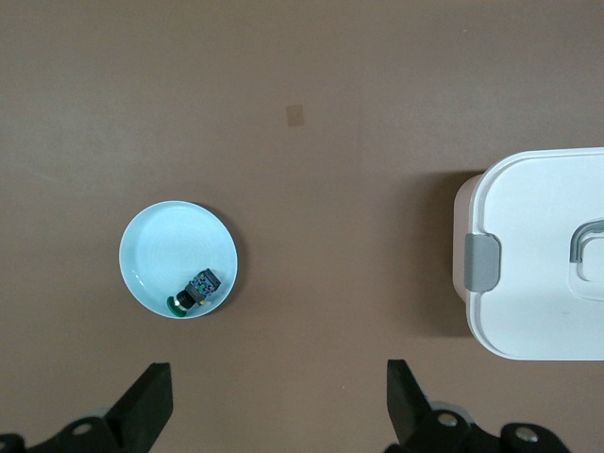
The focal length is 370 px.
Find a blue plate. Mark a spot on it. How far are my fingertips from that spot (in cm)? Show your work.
Where the fingertips would meet: pixel (282, 368), depth ≈ 16.4 cm
Blue plate: pixel (156, 254), depth ≈ 57.4 cm
Forward = object depth − fingertip depth = 57.4 − 16.4 = 41.0 cm
Right of the fingertips ≈ -22.4 cm
Down from the fingertips ≈ -2.5 cm
Distance = √(forward² + right² + down²) = √(41.0² + (-22.4)² + (-2.5)²) = 46.8 cm
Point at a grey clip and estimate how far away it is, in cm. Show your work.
Pixel: (483, 266)
Edge pixels: (482, 233), (482, 293)
Apparent size = 293 − 233 = 60 px
True size ≈ 6.6 cm
Depth = focal length × true size / apparent size = 370 × 6.6 / 60 = 40.7 cm
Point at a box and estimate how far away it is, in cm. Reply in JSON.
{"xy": [539, 254], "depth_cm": 39.3}
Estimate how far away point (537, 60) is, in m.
0.512
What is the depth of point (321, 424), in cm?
60.3
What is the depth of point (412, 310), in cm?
56.9
